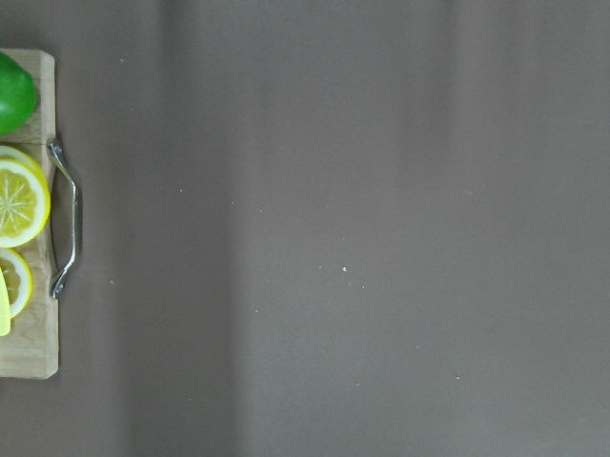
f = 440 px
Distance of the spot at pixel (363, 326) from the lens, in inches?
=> 13.4 in
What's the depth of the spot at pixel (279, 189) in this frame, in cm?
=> 32.8 cm
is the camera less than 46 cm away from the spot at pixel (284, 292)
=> yes
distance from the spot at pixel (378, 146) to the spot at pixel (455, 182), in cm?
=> 6.3 cm
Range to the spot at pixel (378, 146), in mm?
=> 324 mm
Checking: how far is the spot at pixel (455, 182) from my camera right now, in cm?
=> 32.7 cm
